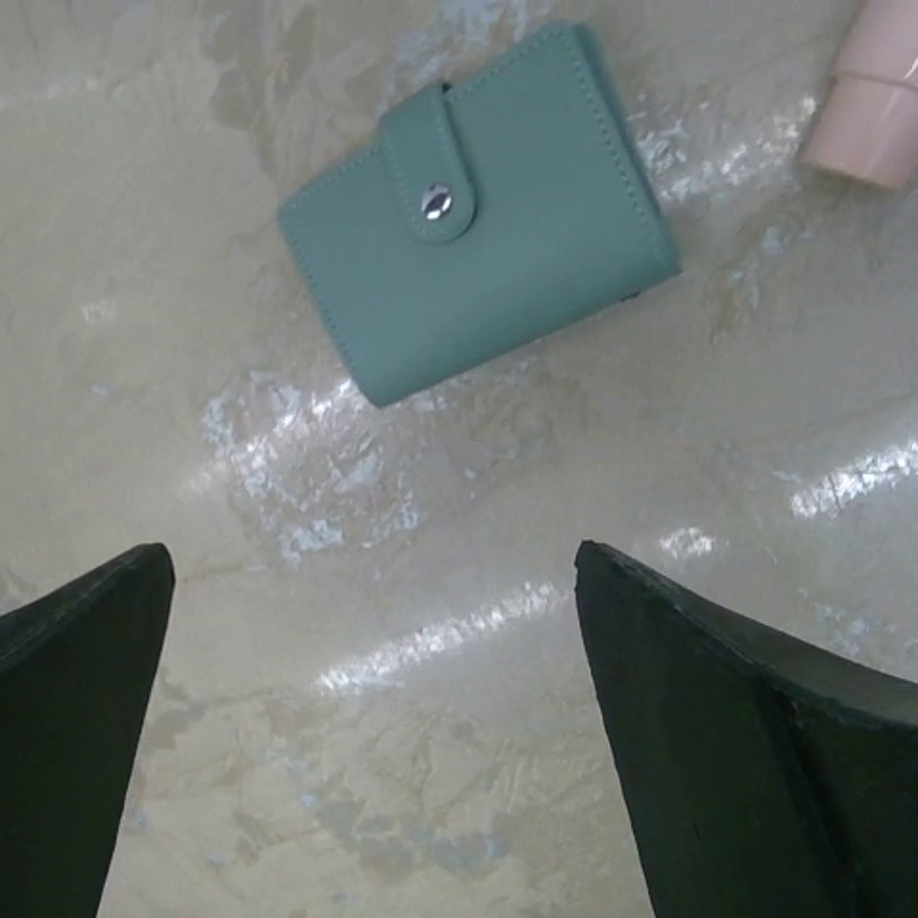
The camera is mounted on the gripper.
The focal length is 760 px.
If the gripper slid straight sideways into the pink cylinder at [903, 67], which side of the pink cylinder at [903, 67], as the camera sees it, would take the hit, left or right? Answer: left
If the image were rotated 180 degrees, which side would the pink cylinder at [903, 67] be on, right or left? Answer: left
